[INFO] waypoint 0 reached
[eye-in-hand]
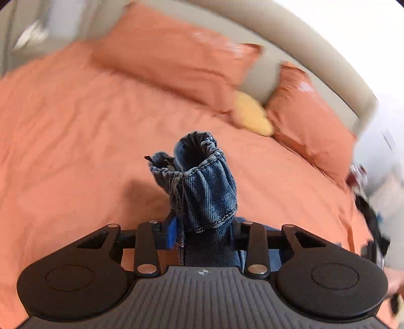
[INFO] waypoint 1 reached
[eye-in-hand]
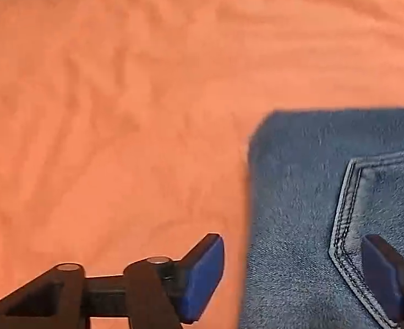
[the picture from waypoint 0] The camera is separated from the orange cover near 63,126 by 0.295 metres.
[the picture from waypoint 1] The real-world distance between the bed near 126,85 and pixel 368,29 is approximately 0.318 metres.
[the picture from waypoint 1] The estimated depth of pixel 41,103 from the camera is 0.530 metres.
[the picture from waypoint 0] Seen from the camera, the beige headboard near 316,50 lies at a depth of 0.744 metres.
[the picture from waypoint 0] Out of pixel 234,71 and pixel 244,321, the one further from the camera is pixel 234,71.
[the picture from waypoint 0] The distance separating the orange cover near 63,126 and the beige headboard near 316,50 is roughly 1.175 metres.
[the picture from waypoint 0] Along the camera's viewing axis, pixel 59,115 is 0.307 metres out.
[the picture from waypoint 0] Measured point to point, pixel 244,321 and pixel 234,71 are 0.752 metres apart.
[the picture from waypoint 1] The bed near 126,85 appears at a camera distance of 0.504 metres.
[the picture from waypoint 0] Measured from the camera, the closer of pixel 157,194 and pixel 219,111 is pixel 157,194.
